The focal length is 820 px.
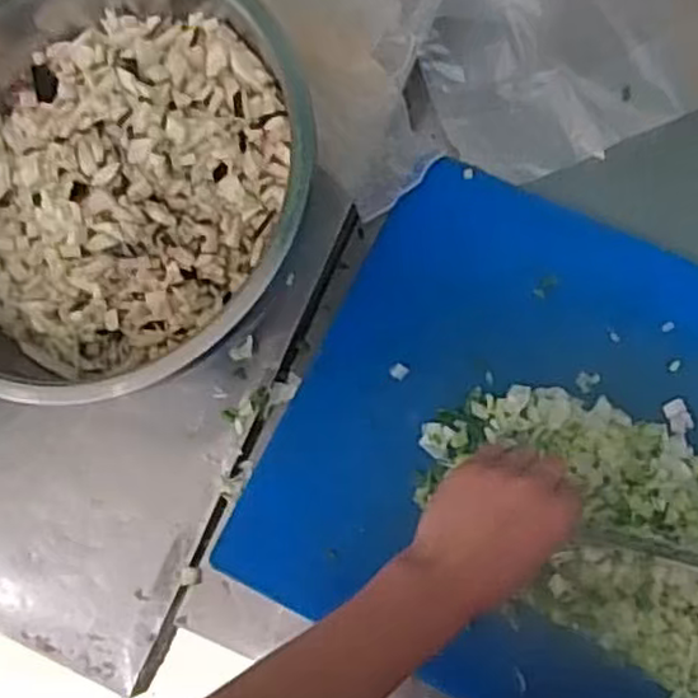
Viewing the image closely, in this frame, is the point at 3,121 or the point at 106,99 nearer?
the point at 106,99

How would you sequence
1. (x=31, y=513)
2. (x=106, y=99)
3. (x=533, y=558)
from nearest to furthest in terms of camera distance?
(x=533, y=558) → (x=106, y=99) → (x=31, y=513)

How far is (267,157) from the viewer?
596 mm

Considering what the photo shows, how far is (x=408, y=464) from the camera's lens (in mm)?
594

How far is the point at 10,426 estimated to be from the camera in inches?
26.23

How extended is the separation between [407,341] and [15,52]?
377 millimetres

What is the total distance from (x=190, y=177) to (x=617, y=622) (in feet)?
1.367

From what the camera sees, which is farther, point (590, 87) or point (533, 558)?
point (590, 87)

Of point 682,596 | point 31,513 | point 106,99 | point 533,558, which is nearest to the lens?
point 533,558

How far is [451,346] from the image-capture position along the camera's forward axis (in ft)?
2.007

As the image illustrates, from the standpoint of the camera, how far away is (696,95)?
0.660m

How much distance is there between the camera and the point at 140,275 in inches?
23.56

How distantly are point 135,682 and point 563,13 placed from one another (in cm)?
62.6

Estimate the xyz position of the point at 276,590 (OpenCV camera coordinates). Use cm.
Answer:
(-5.1, 17.6, 58.1)

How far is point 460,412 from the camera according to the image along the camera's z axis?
60.0cm

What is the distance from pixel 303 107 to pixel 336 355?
0.598 feet

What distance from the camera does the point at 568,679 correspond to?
0.539 metres

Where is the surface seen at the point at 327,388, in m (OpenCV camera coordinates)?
(-0.015, 0.033, 0.626)

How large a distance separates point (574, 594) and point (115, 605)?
1.127 ft

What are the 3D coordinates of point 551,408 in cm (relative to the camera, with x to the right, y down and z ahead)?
(14.6, 4.5, 58.2)

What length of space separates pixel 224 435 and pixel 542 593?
0.867ft

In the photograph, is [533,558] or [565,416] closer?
[533,558]

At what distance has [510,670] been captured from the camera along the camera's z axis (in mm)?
546
